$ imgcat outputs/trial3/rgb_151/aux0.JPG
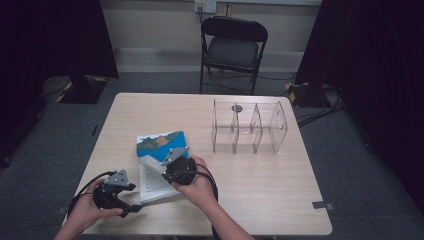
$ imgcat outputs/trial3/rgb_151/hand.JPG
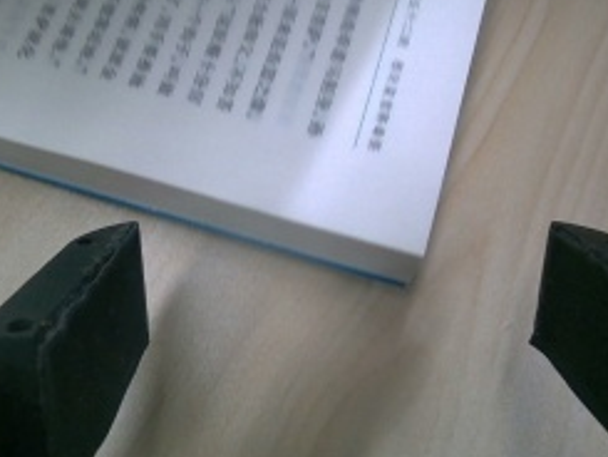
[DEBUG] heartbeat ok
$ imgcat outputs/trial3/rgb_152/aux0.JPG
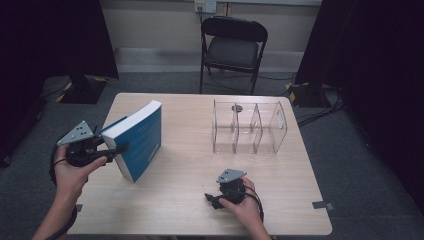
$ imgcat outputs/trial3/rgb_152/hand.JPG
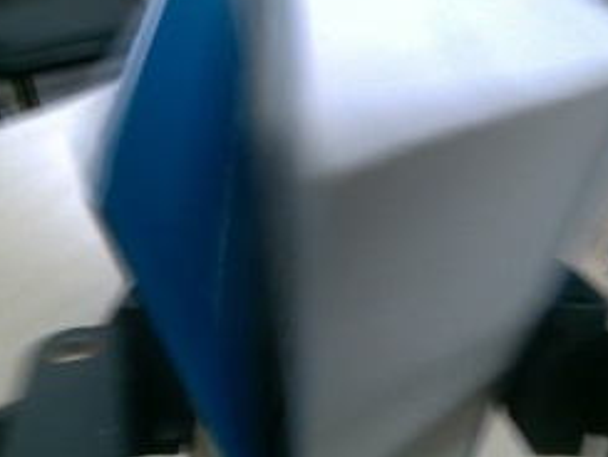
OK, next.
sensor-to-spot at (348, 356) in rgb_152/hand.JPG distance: 6.5 cm
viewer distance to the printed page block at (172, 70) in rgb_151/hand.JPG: 14.3 cm
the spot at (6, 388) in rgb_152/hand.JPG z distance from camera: 27.9 cm
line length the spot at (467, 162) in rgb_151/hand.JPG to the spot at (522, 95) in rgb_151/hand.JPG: 3.0 cm
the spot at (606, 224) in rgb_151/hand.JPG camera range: 14.9 cm
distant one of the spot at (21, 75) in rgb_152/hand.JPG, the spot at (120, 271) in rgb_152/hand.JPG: the spot at (21, 75) in rgb_152/hand.JPG
